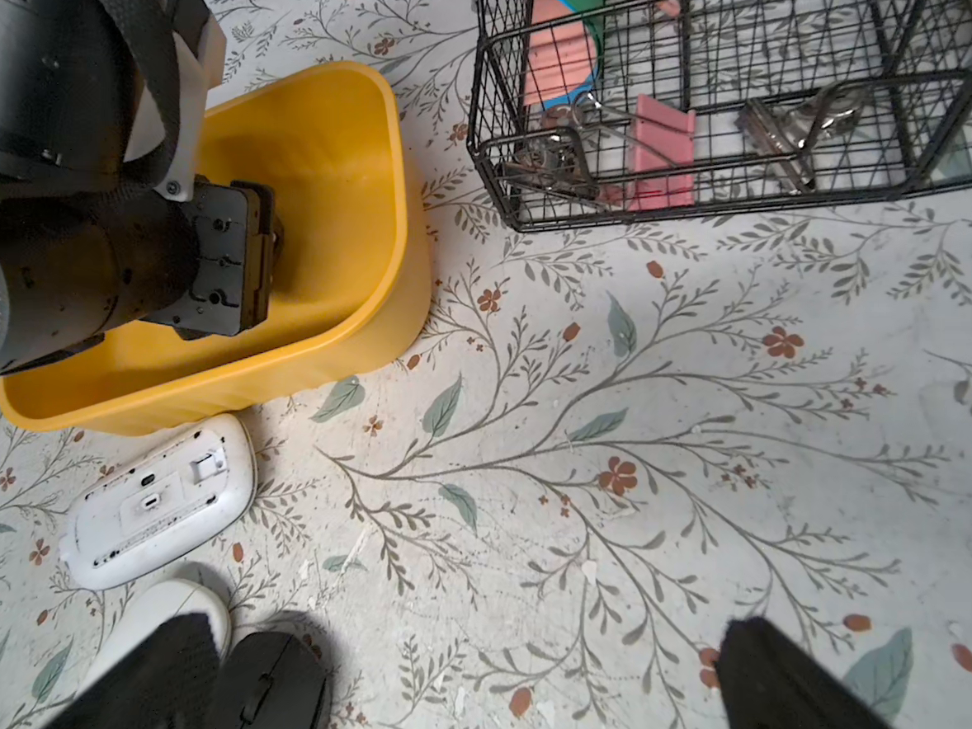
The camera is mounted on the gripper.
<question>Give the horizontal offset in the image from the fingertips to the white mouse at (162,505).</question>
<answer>16.1cm left.</answer>
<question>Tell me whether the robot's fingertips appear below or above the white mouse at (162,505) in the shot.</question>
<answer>Below.</answer>
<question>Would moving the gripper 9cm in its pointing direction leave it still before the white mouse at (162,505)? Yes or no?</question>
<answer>Yes.</answer>
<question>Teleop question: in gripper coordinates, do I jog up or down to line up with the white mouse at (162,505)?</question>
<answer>Down.</answer>
